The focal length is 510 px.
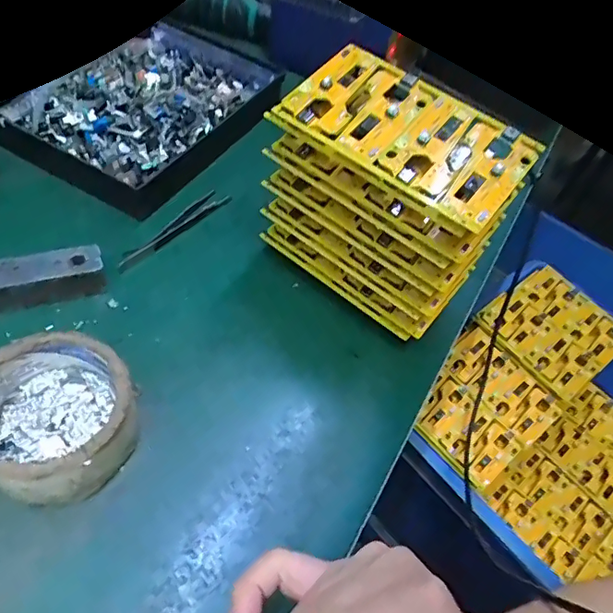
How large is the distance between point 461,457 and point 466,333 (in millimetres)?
165

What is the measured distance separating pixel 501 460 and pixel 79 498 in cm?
46.8

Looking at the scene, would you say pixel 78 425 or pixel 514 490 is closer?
pixel 78 425

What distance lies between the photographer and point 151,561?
27.6 cm

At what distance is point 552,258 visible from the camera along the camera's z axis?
1.394 metres

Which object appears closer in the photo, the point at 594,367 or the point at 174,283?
the point at 174,283

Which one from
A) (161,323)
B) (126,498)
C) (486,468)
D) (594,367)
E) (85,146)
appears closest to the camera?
(126,498)

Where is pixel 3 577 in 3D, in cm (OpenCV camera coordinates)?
(-15.3, 13.6, 25.9)

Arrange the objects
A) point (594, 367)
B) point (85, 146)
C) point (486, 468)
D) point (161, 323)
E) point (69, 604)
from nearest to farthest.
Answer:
point (69, 604), point (161, 323), point (85, 146), point (486, 468), point (594, 367)

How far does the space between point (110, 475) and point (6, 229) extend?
0.220 metres

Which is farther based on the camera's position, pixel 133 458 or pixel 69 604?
pixel 133 458

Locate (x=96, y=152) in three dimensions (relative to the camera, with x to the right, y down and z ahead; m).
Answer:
(-0.177, -0.130, 0.434)

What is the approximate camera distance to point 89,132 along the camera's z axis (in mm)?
443

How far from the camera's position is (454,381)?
2.103ft

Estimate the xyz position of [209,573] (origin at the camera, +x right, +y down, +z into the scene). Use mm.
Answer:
(-52, 143, 276)

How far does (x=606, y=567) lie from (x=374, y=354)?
46.6cm

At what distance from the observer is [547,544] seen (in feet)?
2.073

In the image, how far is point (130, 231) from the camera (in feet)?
1.330

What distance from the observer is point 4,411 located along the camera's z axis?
0.304 metres

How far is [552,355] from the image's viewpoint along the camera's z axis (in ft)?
2.109

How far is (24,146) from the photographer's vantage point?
17.10 inches

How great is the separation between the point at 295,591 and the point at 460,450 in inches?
15.67

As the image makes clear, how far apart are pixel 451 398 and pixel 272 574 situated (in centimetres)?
43.7
